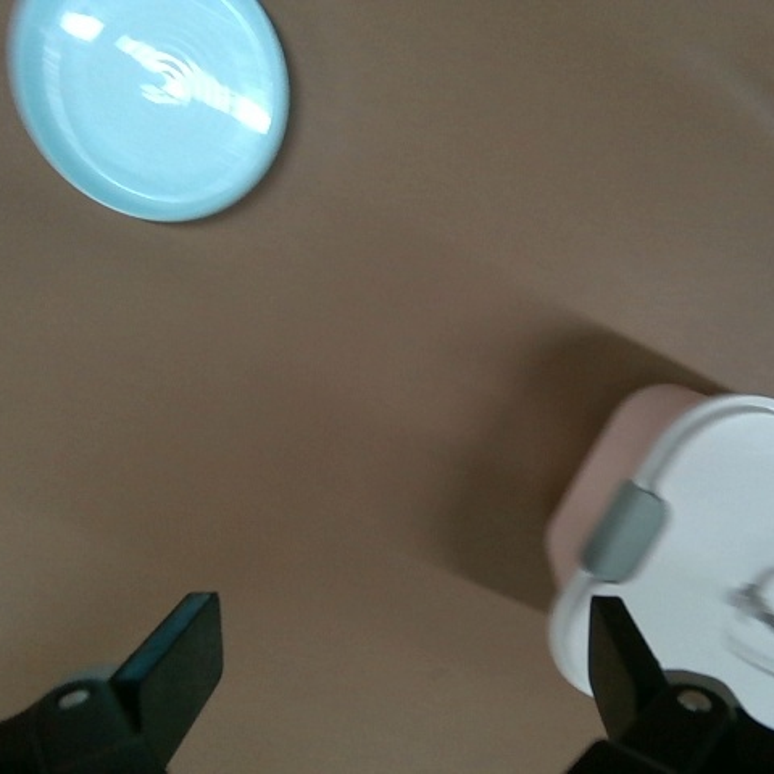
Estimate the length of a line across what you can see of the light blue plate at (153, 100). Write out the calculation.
True span ≈ 18.5 cm
Opposite edges: (20, 110), (287, 110)
Span in the image = 287 − 20 = 267 px
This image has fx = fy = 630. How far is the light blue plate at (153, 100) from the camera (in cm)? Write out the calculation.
Distance = focal length × true span ÷ span in the image = 630 × 18.5 ÷ 267 = 43.7 cm
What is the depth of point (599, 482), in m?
0.48
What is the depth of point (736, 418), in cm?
38.2
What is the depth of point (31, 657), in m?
0.56
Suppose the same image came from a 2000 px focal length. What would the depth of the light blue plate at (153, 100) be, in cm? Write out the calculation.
Distance = focal length × true span ÷ span in the image = 2000 × 18.5 ÷ 267 = 138.6 cm
